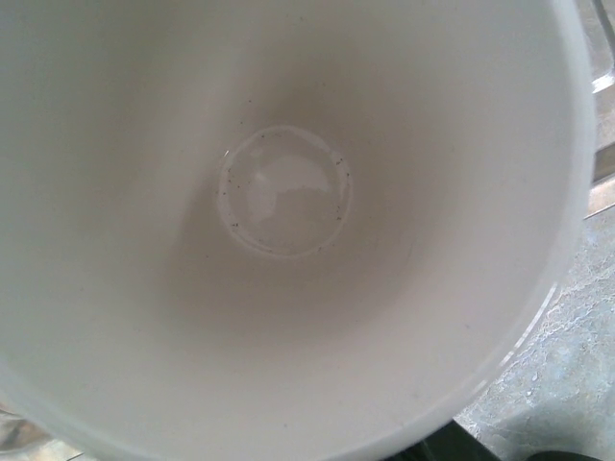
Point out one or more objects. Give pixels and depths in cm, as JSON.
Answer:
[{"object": "white cup", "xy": [288, 240], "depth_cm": 13.8}]

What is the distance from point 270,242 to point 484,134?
8.8 cm

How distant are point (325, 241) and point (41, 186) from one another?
0.090 metres

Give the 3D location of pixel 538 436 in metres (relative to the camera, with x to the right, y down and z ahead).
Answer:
(0.096, 0.084, 0.154)

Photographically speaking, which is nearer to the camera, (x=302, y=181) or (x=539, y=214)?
(x=539, y=214)

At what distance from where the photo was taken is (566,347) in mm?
152

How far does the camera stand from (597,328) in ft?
0.499

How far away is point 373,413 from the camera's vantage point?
0.050 metres

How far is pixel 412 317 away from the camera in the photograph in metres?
0.062

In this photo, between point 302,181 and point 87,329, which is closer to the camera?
point 87,329

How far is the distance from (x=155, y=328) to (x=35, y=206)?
2.9cm

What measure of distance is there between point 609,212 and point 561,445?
0.319 ft

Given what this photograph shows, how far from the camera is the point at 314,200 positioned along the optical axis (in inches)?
5.40

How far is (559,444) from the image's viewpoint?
0.506ft

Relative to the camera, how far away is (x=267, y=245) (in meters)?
0.138

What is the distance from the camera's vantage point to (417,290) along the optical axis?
0.067m

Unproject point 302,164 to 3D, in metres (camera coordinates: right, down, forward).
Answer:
(-0.002, -0.024, 0.135)

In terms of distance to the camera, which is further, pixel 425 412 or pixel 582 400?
pixel 582 400
